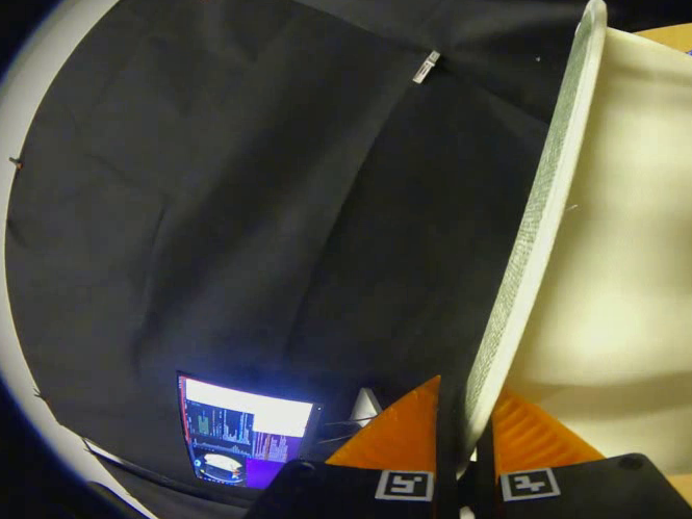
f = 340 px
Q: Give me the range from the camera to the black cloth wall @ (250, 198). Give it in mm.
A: 743
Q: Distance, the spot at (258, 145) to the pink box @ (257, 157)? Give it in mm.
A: not visible
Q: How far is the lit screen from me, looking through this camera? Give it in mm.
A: 778
